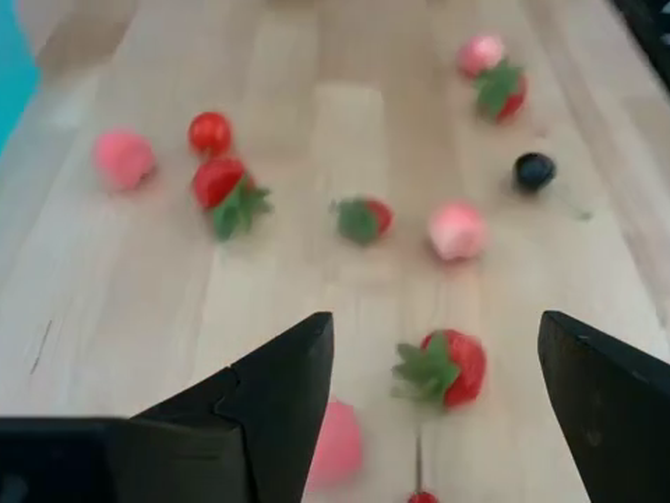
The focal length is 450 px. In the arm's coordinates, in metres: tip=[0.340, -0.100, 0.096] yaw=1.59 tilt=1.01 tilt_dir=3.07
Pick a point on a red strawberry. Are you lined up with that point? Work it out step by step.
Red strawberry: at (441, 368)
Spot straight below the gripper: (378, 443)
Gap right in the image: about 0.022 m
Gap up in the image: about 0.024 m
Image right, in the arm's axes = (cos(yaw), sin(yaw)) = (cos(1.59), sin(1.59)) = (-0.019, 1.000)
Image up, in the arm's axes = (-sin(yaw), cos(yaw)) = (-1.000, -0.019)
Move = gap right * image right + gap up * image up = 0.022 * (-0.019, 1.000) + 0.024 * (-1.000, -0.019) = (-0.024, 0.022) m
Target = tip + move = (0.340, -0.100) + (-0.024, 0.022) = (0.316, -0.078) m
Distance to move = sqrt((-0.024)^2 + 0.022^2) = 0.033 m
Lined up (within 0.02 m)? 0.033 >= 0.02, so no
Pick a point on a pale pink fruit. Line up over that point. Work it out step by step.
Pale pink fruit: at (457, 229)
Spot straight below the gripper: (378, 443)
Gap right in the image: about 0.036 m
Gap up in the image: about 0.097 m
Image right, in the arm's axes = (cos(yaw), sin(yaw)) = (cos(1.59), sin(1.59)) = (-0.019, 1.000)
Image up, in the arm's axes = (-sin(yaw), cos(yaw)) = (-1.000, -0.019)
Move = gap right * image right + gap up * image up = 0.036 * (-0.019, 1.000) + 0.097 * (-1.000, -0.019) = (-0.098, 0.034) m
Target = tip + move = (0.340, -0.100) + (-0.098, 0.034) = (0.242, -0.066) m
Distance to move = sqrt((-0.098)^2 + 0.034^2) = 0.104 m
Lined up to begin with (within 0.02 m)? 0.104 >= 0.02, so no
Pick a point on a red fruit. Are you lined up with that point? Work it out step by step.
Red fruit: at (208, 127)
Spot straight below the gripper: (378, 443)
Gap right in the image: about -0.101 m
Gap up in the image: about 0.160 m
Image right, in the arm's axes = (cos(yaw), sin(yaw)) = (cos(1.59), sin(1.59)) = (-0.019, 1.000)
Image up, in the arm's axes = (-sin(yaw), cos(yaw)) = (-1.000, -0.019)
Move = gap right * image right + gap up * image up = -0.101 * (-0.019, 1.000) + 0.160 * (-1.000, -0.019) = (-0.158, -0.104) m
Target = tip + move = (0.340, -0.100) + (-0.158, -0.104) = (0.182, -0.204) m
Distance to move = sqrt((-0.158)^2 + (-0.104)^2) = 0.189 m
Lined up (within 0.02 m)? 0.189 >= 0.02, so no
